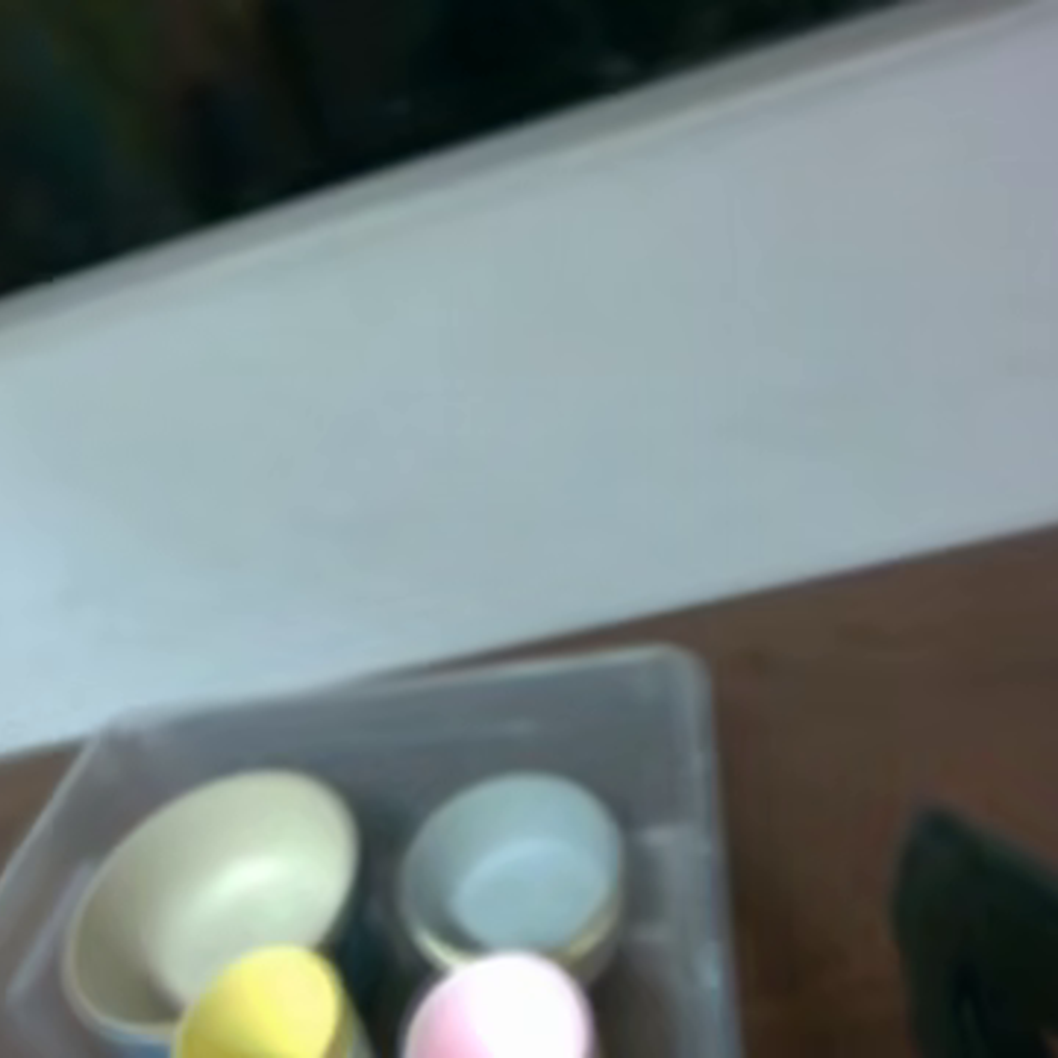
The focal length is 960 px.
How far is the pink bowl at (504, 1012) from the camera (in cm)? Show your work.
Actual span ≈ 7.0 cm
Opposite edges: (421, 1005), (589, 1005)
Span in pixels = 589 − 421 = 168 px
Depth = focal length × actual span / span in pixels = 960 × 7.0 / 168 = 40.0 cm
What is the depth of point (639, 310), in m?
0.625
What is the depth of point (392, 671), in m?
0.799
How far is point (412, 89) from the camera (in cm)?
62.7
